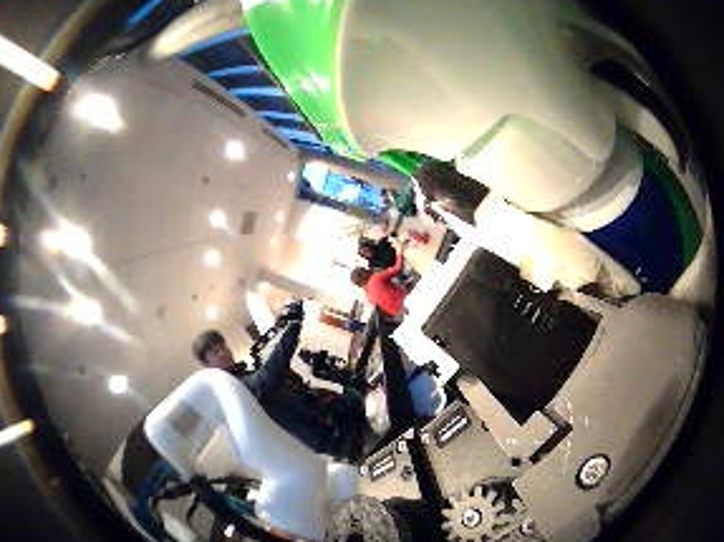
Guess how far pixel column 298, row 253 is from the lens.
a: 6.11 m b: 11.83 m c: 1.63 m d: 3.16 m
-> a
How far away does pixel column 303, row 419 sit from the point where this was shot?
a: 0.71 m b: 1.57 m
-> a
What is the distance between the camera and pixel column 372, row 276?
a: 1.89 m b: 1.01 m
-> a
Judging by depth only, is pixel column 238, row 197 nearer to the viewer than pixel column 384, row 394?
a: Yes b: No
-> b
Any idea how far pixel column 238, row 197 is from pixel column 230, row 175?
a: 0.28 m b: 0.13 m c: 0.59 m
-> c
